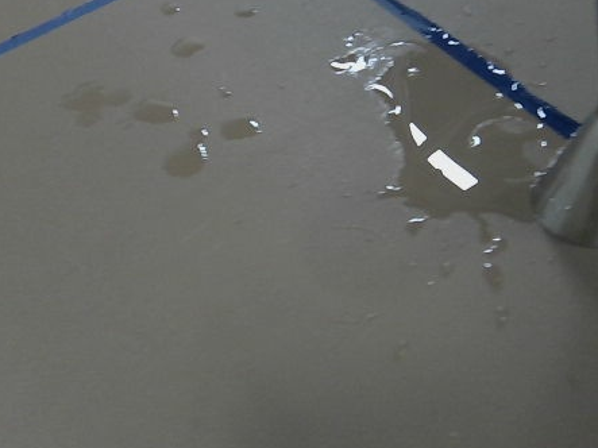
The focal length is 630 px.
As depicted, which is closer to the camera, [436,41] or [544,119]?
[544,119]

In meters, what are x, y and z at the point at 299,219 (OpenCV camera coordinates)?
(0.000, -0.002, 0.253)

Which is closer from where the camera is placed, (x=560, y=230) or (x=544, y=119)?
(x=560, y=230)

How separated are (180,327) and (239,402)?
3.8cm

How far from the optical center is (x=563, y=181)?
0.731 feet

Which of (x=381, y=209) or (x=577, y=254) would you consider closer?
(x=577, y=254)

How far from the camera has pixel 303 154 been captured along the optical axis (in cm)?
27.3

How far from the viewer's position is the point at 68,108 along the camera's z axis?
310mm

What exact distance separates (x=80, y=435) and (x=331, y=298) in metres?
0.10

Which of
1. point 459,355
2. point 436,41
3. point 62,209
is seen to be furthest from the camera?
point 436,41

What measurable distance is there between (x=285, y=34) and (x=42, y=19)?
14.2 centimetres

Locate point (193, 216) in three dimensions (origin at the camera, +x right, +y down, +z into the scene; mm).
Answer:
(-44, -3, 262)

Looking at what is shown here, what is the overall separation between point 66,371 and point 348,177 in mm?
131

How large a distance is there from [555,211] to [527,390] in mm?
68

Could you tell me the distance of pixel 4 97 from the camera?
12.61 inches

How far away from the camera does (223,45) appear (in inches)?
12.67

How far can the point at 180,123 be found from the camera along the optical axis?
0.963 feet

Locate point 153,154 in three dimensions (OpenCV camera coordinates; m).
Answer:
(-0.066, -0.031, 0.285)

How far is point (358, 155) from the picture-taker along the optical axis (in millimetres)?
268

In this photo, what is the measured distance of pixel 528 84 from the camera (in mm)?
278

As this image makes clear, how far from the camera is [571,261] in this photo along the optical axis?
226mm

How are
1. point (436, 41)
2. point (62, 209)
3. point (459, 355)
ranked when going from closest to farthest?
point (459, 355)
point (62, 209)
point (436, 41)

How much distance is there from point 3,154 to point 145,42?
0.300ft
